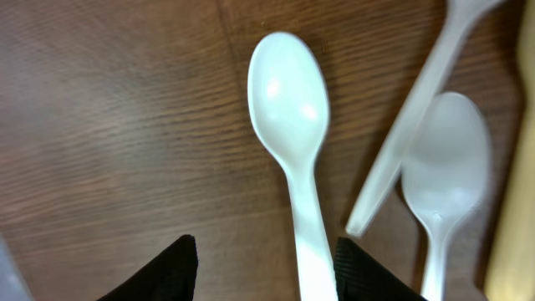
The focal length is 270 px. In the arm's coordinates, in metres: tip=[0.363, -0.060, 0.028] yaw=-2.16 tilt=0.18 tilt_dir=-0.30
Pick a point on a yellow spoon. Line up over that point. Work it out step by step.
Yellow spoon: at (510, 283)
Going straight down, the gripper lands at: (269, 198)
Offset right in the picture ≈ 0.121 m
Offset up in the picture ≈ -0.041 m
Picture right, in the arm's axes = (cos(yaw), sin(yaw)) = (cos(-2.16), sin(-2.16)) = (-0.556, -0.831)
Picture up, in the arm's axes = (-sin(yaw), cos(yaw)) = (0.831, -0.556)
Move = offset right × picture right + offset up × picture up = 0.121 × (-0.556, -0.831) + (-0.041) × (0.831, -0.556) = (-0.101, -0.078) m
Target = tip + move = (0.363, -0.060) + (-0.101, -0.078) = (0.262, -0.138) m
Length of the move = √((-0.101)² + (-0.078)²) = 0.128 m
Lined up before moving (within 0.02 m)? 0.128 ≥ 0.02, so no
